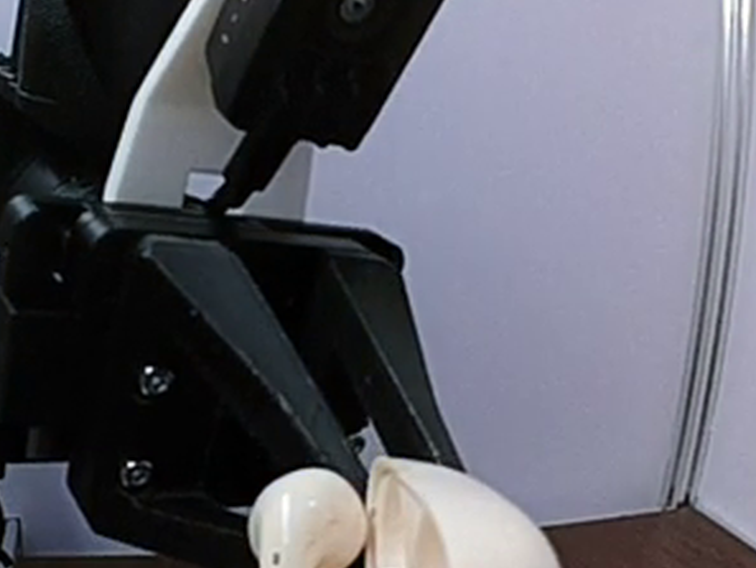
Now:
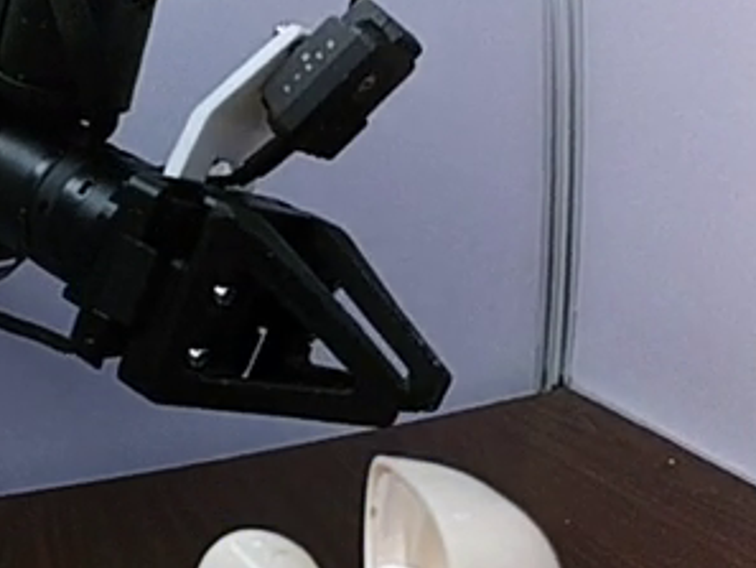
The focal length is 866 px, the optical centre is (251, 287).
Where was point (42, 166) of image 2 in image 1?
moved
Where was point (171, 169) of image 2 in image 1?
moved
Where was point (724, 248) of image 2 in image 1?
out of view
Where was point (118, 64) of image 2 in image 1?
moved
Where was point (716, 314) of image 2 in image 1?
out of view
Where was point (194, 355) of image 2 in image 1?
moved
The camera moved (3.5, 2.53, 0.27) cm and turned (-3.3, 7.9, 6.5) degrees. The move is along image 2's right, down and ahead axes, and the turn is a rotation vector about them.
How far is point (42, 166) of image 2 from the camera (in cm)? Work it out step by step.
Same point in image 1: it moved, so can't triangulate
Depth ≈ 31.4 cm
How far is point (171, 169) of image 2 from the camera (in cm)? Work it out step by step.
Same point in image 1: it moved, so can't triangulate
Depth ≈ 28.2 cm
